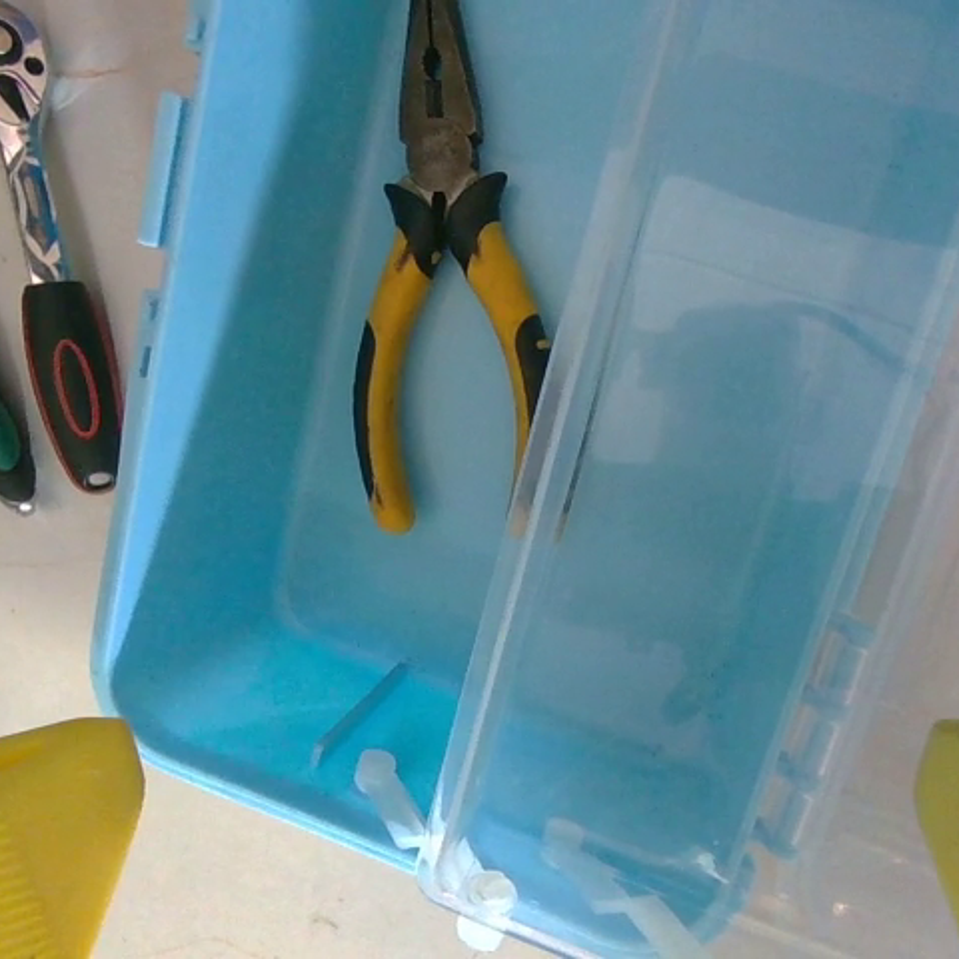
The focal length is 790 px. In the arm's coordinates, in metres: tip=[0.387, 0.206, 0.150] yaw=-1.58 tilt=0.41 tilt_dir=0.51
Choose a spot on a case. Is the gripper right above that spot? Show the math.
Case: at (182, 500)
Spot straight below the gripper: (624, 548)
Error right in the image ~ -0.103 m
Error up in the image ~ 0.016 m
Image right, in the arm's axes = (cos(yaw), sin(yaw)) = (cos(-1.58), sin(-1.58)) = (-0.009, -1.000)
Image up, in the arm's axes = (-sin(yaw), cos(yaw)) = (1.000, -0.009)
Move = error right * image right + error up * image up = -0.103 * (-0.009, -1.000) + 0.016 * (1.000, -0.009) = (0.017, 0.103) m
New position = tip + move = (0.387, 0.206) + (0.017, 0.103) = (0.404, 0.309) m
Distance to move = sqrt(0.017**2 + 0.103**2) = 0.104 m
Lined up (within 0.02 m)? 0.104 >= 0.02, so no
